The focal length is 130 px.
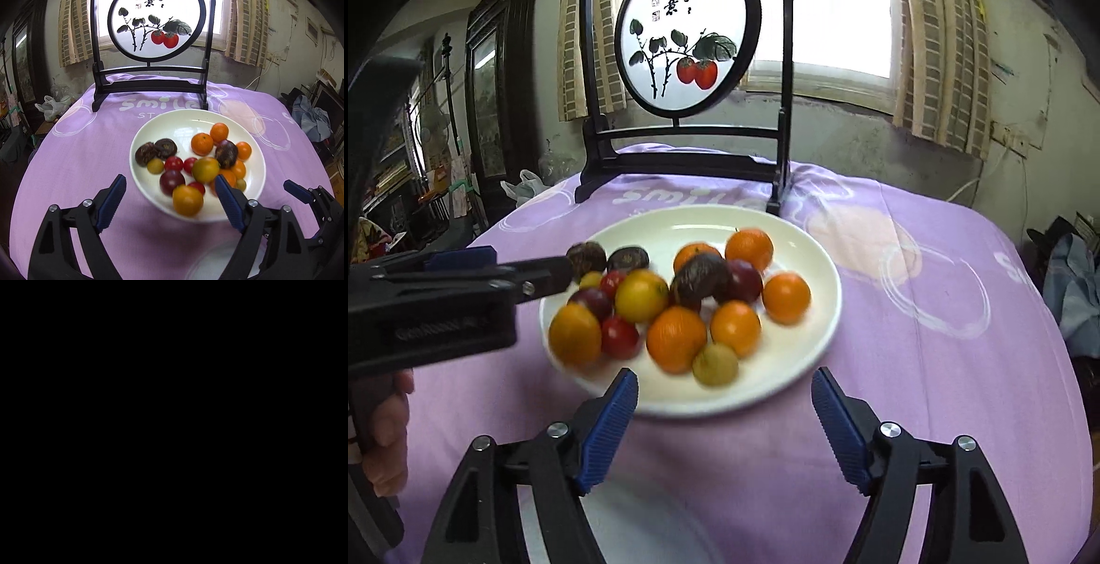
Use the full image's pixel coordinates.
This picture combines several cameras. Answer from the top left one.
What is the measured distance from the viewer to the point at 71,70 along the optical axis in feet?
2.72

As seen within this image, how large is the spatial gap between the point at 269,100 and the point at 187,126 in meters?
0.46

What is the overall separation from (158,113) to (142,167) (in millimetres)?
171

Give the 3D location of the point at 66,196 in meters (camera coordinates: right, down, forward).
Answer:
(-0.192, 0.101, 0.172)

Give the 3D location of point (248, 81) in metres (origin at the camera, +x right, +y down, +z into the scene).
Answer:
(0.674, -0.520, 0.905)

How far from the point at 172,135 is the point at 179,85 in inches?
7.73

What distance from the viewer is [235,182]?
181 millimetres

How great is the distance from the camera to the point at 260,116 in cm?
36.2

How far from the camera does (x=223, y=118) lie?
30.2 cm

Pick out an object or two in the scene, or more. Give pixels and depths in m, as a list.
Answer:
- plate (172,123): 0.303 m
- purple tablecloth (86,155): 0.241 m

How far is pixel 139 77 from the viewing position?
480mm

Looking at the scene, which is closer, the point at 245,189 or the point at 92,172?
the point at 245,189

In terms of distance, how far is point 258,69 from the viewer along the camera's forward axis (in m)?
0.80

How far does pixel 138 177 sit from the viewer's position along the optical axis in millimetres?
191

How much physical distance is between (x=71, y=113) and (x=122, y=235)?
0.39 m

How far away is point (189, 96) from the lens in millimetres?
428

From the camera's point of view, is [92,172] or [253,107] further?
[253,107]

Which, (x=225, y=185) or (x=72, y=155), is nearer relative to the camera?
(x=225, y=185)
